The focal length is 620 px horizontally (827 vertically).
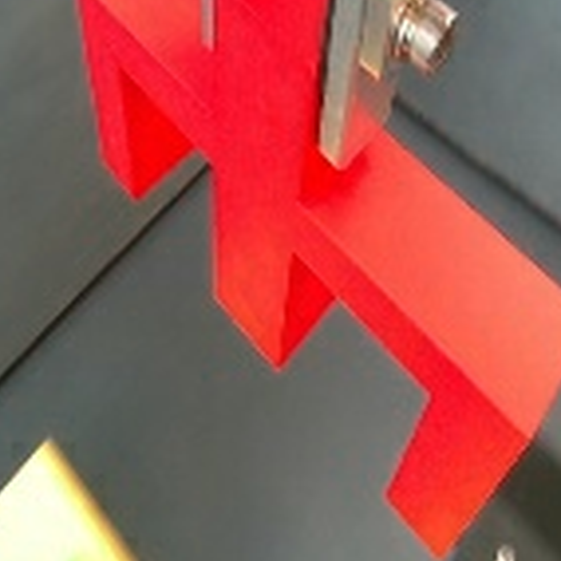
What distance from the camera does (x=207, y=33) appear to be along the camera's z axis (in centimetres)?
15.8

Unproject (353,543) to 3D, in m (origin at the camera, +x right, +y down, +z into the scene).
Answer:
(0.044, 0.118, 0.389)

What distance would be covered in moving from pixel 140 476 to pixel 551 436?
0.267m

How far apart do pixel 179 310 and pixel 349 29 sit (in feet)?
1.156

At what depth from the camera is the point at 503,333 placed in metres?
0.143

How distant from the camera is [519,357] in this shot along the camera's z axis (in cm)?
14.0

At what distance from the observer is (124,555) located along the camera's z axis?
38.1 cm

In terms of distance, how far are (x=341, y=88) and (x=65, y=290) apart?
0.359 metres

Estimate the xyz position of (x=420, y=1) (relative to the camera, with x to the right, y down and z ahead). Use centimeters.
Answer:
(2.6, -3.9, 11.2)

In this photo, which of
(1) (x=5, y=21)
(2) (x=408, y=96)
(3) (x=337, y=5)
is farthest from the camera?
(2) (x=408, y=96)

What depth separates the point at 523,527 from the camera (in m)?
0.387

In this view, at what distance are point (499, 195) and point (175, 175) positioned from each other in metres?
0.261

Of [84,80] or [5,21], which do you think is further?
[84,80]

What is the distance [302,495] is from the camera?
0.399 meters

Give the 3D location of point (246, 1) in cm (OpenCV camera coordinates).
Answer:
(-0.7, -4.7, 13.4)

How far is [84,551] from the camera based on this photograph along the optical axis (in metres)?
0.328

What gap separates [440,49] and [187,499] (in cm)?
32.6

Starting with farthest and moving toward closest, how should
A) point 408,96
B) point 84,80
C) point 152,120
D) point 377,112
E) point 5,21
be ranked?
point 408,96 → point 84,80 → point 5,21 → point 152,120 → point 377,112

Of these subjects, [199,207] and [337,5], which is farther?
[199,207]

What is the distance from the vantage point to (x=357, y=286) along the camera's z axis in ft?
0.500

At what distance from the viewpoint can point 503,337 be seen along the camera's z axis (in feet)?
0.466

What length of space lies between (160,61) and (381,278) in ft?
0.257
